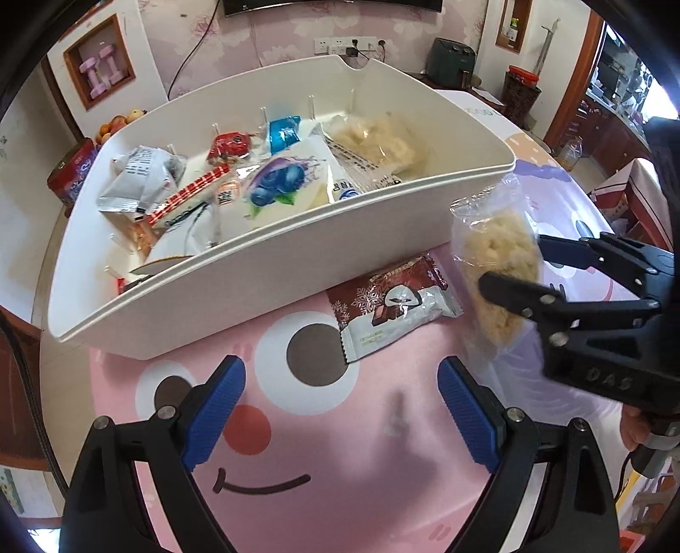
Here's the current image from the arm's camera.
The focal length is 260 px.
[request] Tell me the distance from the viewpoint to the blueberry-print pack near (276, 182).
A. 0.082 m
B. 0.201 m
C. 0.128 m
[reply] C.
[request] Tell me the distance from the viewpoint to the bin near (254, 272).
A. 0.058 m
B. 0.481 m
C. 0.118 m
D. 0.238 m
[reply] C.
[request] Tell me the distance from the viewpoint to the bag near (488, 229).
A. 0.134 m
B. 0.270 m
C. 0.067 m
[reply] A.
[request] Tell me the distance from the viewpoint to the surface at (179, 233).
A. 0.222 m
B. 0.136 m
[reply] B.
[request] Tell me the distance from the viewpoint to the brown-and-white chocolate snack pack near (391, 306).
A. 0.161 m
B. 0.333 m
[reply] A.
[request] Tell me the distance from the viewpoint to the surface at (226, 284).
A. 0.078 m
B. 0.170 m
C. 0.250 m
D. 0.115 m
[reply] D.
